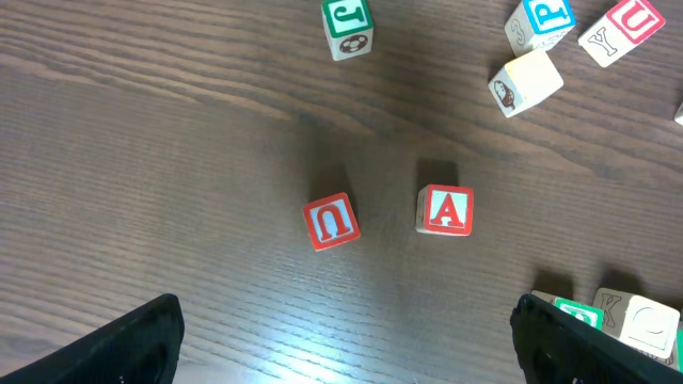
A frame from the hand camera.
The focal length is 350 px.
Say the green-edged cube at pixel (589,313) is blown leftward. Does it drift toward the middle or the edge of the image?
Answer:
The middle
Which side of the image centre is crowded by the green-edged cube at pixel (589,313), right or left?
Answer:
Right
